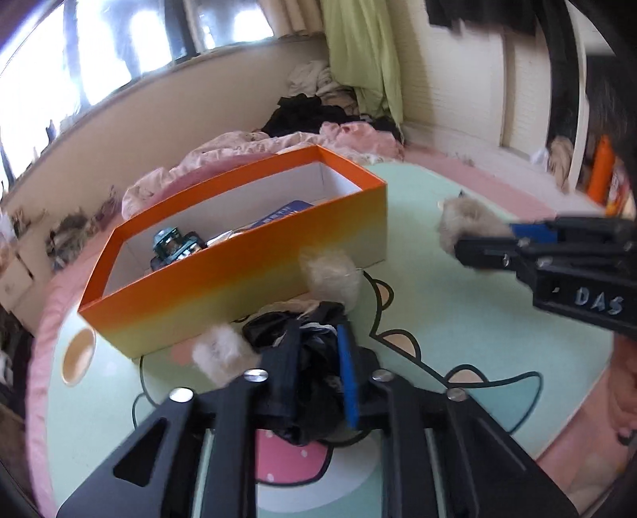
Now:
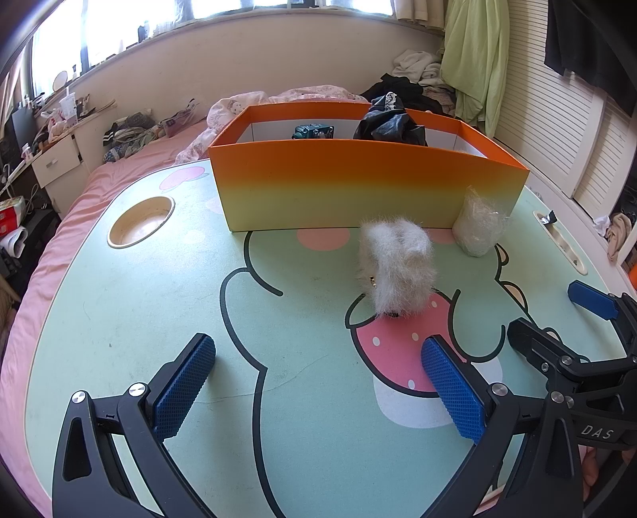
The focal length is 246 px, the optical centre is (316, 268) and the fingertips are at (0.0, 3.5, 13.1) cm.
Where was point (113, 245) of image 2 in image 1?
[67, 383]
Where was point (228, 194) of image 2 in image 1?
[112, 338]
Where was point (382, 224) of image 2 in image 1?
[199, 343]
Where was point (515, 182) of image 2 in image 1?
[373, 208]
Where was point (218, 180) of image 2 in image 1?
[99, 330]
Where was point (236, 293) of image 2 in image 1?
[141, 416]
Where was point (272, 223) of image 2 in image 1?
[155, 345]
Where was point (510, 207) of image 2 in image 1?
[380, 234]
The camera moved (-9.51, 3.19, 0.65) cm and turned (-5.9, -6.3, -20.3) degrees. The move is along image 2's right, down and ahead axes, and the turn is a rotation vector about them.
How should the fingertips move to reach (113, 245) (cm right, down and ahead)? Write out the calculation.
Match in image 1: (67, 383)
Lens distortion: too large to triangulate
Depth ≈ 16.9 cm
Right of the camera ≈ -18.8 cm
Down from the camera ≈ -2.2 cm
Offset = (right, down, depth) − fingertips = (-18.8, -2.2, 16.9) − (0.0, 3.5, 13.1) = (-18.8, -5.7, 3.8) cm
Would closing now pinch that exact spot? no
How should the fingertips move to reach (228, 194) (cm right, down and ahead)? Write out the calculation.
Match in image 1: (112, 338)
Lens distortion: too large to triangulate
Depth ≈ 14.7 cm
Right of the camera ≈ -5.7 cm
Down from the camera ≈ -4.8 cm
Offset = (right, down, depth) − fingertips = (-5.7, -4.8, 14.7) − (0.0, 3.5, 13.1) = (-5.7, -8.3, 1.6) cm
Would closing now pinch that exact spot? no
